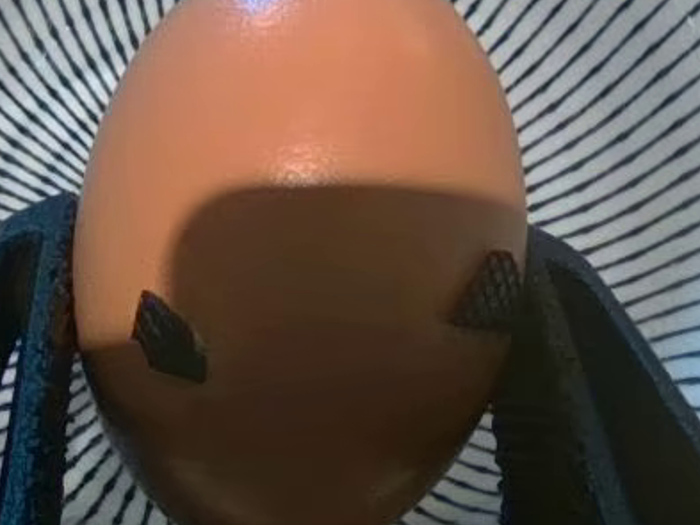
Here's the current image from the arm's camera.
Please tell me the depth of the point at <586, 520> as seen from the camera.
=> It's roughly 9.2 centimeters from the lens.
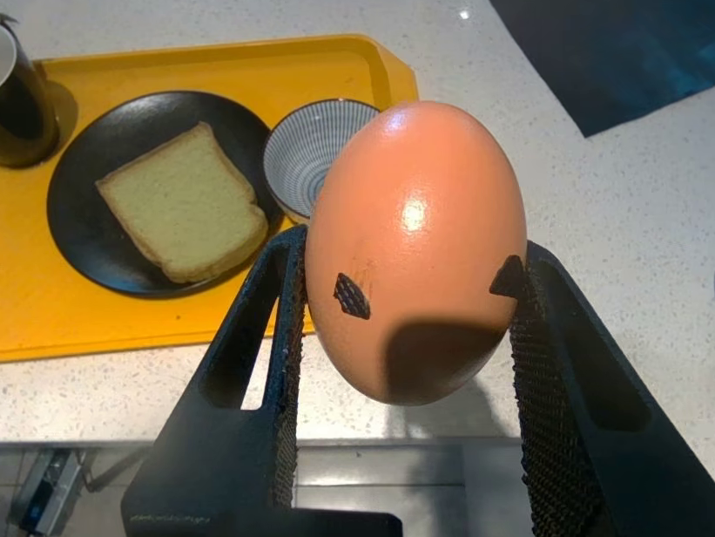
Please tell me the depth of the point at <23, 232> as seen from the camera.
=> It's roughly 48.9 centimeters from the lens.
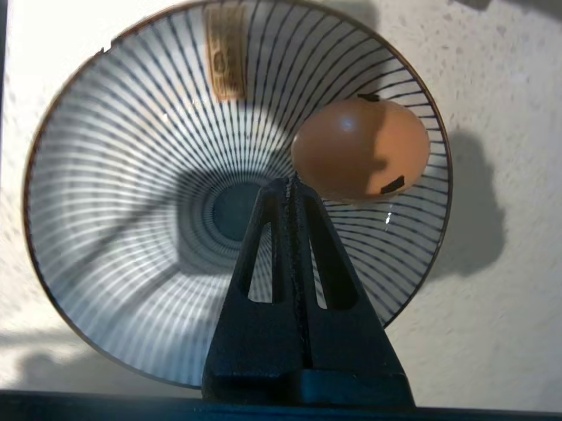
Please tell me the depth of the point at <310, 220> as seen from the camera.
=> It's roughly 11.0 centimeters from the lens.
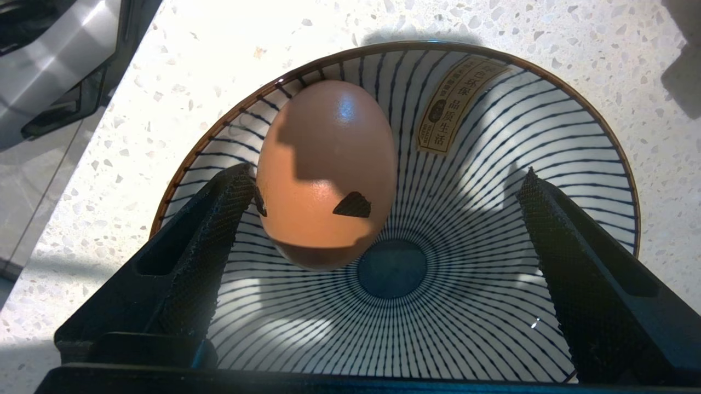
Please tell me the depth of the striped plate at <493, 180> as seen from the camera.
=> It's roughly 14.6 centimeters from the lens.
